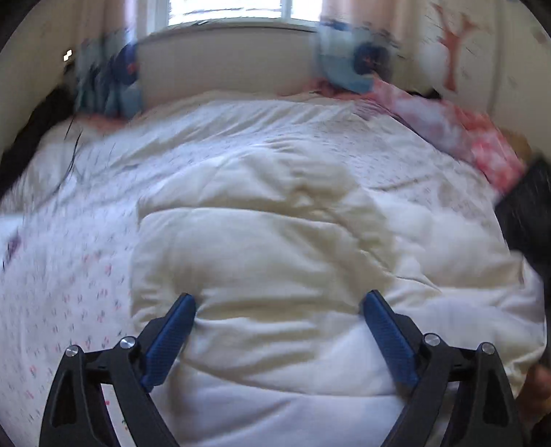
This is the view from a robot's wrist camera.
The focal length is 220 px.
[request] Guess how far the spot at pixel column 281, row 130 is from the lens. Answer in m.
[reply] around 0.647 m
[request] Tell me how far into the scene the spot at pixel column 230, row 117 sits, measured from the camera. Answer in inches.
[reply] around 27.3 in
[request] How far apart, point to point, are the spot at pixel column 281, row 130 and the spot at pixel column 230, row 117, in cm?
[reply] around 19.2 cm
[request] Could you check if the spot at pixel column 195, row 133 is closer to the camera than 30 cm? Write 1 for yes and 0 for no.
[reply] 0
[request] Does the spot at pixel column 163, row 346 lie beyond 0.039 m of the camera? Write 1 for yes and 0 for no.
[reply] 1
